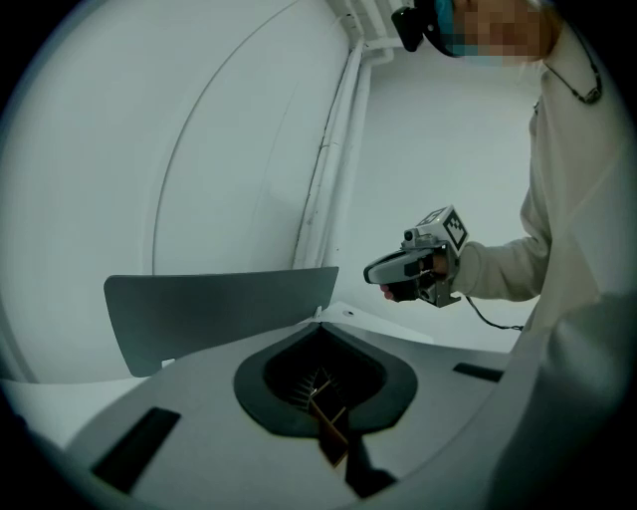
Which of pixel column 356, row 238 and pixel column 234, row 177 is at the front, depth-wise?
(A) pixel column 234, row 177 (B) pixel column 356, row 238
A
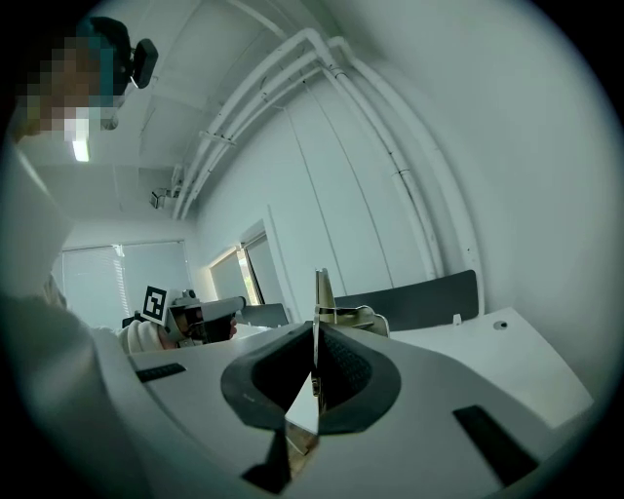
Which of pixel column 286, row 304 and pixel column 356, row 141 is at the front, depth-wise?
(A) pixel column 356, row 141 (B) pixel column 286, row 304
A
